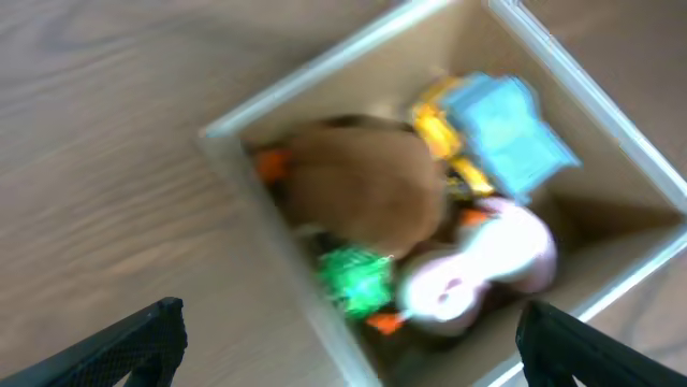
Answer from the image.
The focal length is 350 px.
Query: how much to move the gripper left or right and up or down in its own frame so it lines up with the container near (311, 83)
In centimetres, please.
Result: left 2.0 centimetres; up 4.1 centimetres
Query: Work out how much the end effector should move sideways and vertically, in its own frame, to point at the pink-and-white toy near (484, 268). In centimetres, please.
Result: right 8.4 centimetres; down 6.1 centimetres
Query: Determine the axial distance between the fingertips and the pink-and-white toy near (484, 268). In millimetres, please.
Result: 99 millimetres
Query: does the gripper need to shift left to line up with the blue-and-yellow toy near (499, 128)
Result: no
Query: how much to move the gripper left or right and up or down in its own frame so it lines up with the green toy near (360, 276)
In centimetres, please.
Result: right 0.9 centimetres; down 7.9 centimetres
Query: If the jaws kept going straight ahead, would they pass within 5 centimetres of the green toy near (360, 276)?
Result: no
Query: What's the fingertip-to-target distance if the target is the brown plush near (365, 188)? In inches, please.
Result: 4.2 inches
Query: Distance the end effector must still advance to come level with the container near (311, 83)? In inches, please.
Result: 5.5 inches
